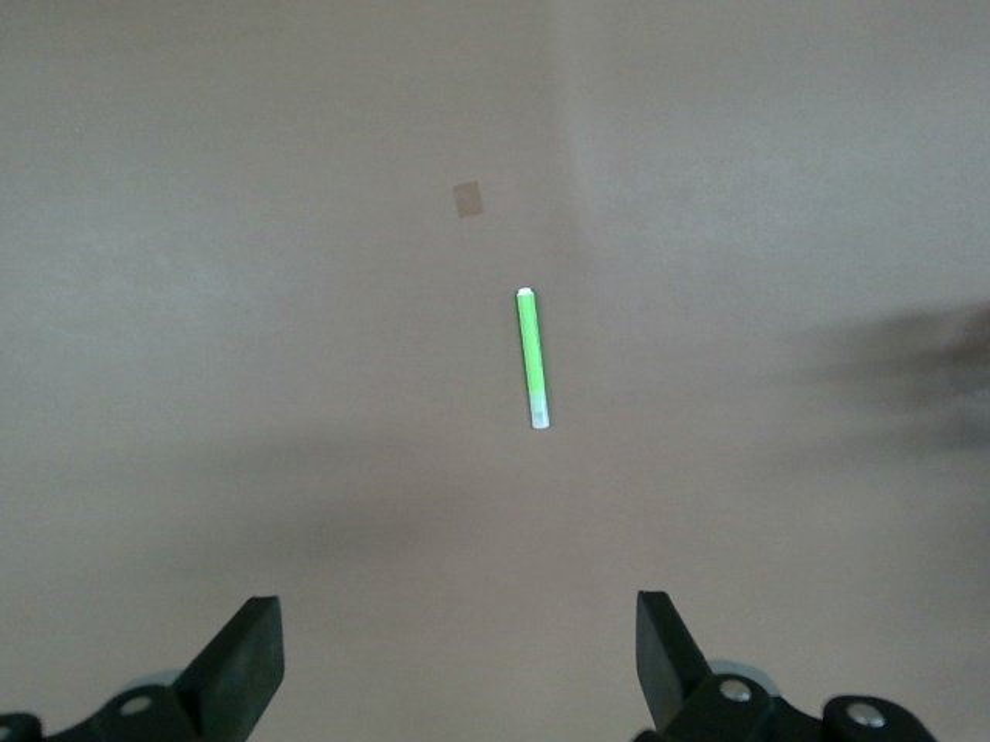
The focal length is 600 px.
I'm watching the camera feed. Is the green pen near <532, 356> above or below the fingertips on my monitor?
above
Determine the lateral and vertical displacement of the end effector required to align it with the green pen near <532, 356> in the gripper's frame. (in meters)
right: 0.041; up: 0.047
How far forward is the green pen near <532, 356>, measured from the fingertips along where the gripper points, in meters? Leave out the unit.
0.409
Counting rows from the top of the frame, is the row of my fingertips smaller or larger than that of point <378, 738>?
smaller
